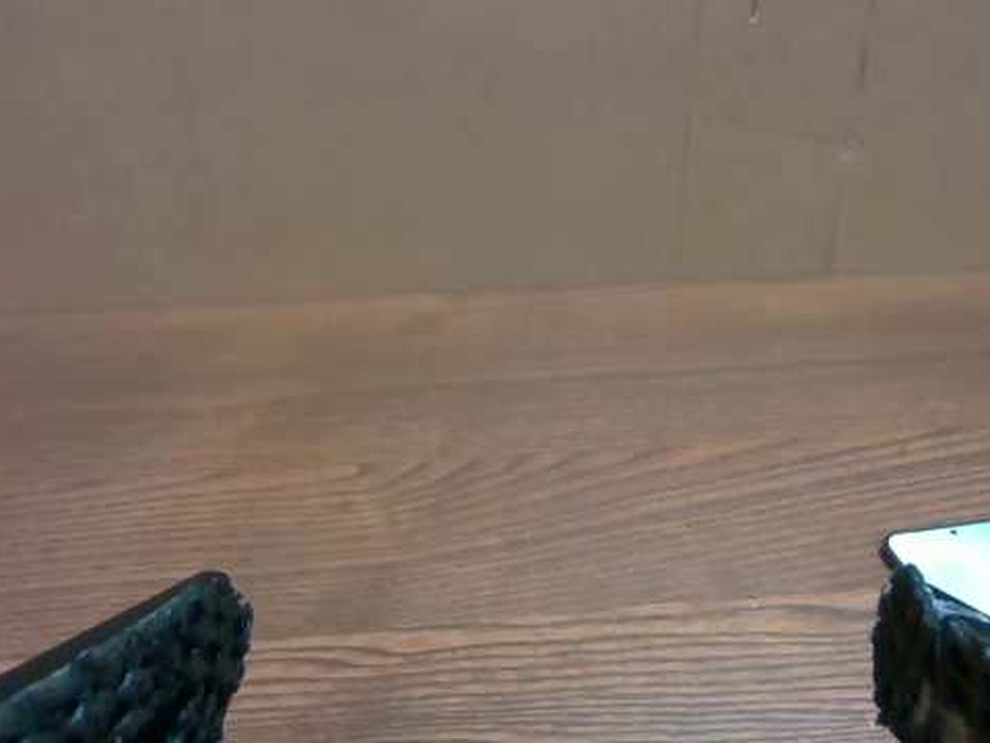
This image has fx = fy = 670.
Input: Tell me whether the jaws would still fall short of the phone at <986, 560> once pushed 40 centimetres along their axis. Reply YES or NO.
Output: NO
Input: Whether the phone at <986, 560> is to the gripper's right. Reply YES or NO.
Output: YES
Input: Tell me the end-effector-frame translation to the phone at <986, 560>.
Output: right 19.9 centimetres, down 14.7 centimetres, forward 17.4 centimetres
